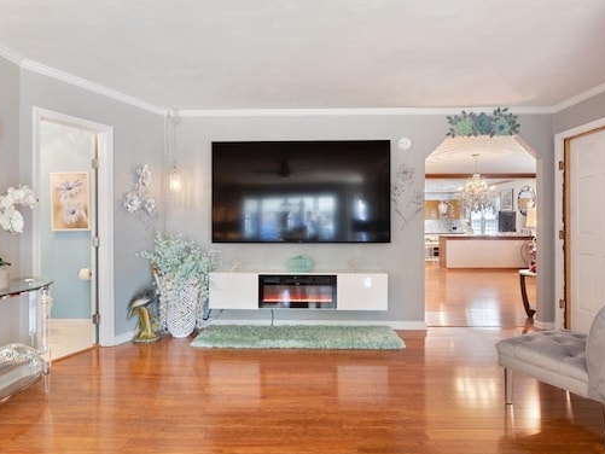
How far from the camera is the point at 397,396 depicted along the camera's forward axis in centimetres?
276

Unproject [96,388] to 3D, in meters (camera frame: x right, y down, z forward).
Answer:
(-1.53, 1.19, 2.81)

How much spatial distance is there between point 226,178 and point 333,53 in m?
1.97

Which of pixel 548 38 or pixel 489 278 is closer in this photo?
pixel 548 38

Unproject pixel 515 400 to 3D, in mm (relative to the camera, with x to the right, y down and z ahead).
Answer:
(1445, 1185, 2761)

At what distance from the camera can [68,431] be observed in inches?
86.5

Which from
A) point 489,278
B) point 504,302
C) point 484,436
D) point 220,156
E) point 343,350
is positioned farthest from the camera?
point 489,278

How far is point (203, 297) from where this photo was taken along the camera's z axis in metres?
4.35

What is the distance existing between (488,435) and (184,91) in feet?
12.3

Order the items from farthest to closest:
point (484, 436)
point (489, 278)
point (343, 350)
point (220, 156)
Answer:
point (489, 278)
point (220, 156)
point (343, 350)
point (484, 436)

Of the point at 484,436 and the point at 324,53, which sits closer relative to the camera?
the point at 484,436

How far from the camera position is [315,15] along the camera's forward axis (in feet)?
8.25

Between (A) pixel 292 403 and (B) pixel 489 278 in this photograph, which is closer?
(A) pixel 292 403

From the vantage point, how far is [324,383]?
116 inches

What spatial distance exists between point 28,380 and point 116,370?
0.74 m

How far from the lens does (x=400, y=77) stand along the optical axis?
3607 mm

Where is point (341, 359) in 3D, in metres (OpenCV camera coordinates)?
(0.34, 1.18, 3.51)

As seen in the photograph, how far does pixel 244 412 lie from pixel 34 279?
5.87ft

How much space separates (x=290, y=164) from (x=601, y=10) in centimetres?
284

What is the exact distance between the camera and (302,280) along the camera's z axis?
426cm

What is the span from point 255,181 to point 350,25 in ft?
7.16

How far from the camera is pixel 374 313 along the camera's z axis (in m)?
4.60

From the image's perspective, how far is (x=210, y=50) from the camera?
2971mm
